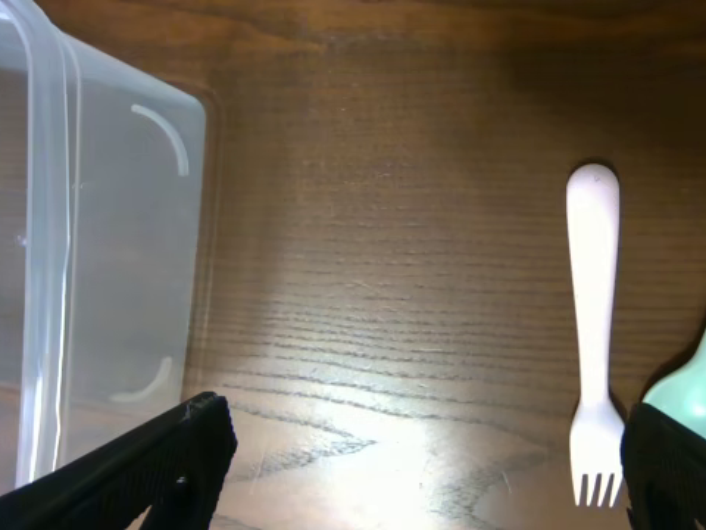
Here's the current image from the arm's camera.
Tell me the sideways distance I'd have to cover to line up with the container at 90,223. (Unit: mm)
left 140 millimeters
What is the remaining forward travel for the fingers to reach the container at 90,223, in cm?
11.6 centimeters
